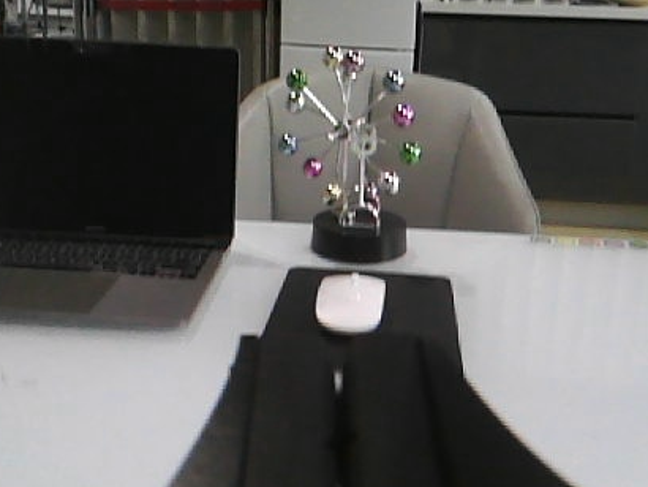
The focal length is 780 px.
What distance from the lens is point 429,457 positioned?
92mm

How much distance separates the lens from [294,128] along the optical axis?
102.9 centimetres

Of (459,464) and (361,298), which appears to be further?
(361,298)

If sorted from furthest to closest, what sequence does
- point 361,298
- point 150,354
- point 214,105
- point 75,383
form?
point 214,105 > point 361,298 > point 150,354 > point 75,383

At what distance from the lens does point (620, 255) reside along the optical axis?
83.9 centimetres

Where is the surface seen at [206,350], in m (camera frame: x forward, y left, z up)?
(0.616, 0.092, -0.083)

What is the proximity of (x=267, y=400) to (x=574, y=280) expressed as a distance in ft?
2.344

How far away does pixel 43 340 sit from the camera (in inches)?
24.45

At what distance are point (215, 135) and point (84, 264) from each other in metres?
0.186

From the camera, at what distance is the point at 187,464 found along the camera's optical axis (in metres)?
0.089

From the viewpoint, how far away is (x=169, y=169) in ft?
2.687

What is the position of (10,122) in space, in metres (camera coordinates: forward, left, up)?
(0.821, 0.332, 0.128)

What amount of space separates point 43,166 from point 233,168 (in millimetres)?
203

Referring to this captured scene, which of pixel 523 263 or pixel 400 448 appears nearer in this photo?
pixel 400 448

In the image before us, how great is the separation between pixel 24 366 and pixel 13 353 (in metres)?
0.024

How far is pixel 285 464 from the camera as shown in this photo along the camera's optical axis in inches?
3.46

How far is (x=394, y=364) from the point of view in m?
0.111

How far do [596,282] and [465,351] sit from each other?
8.53 inches

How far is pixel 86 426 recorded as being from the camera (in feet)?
1.696

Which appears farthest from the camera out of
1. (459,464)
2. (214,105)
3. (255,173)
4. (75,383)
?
(255,173)

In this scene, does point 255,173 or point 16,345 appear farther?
point 255,173

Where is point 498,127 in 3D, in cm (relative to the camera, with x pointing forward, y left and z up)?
(102.0, -23.1, 15.3)

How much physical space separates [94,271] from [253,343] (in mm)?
654
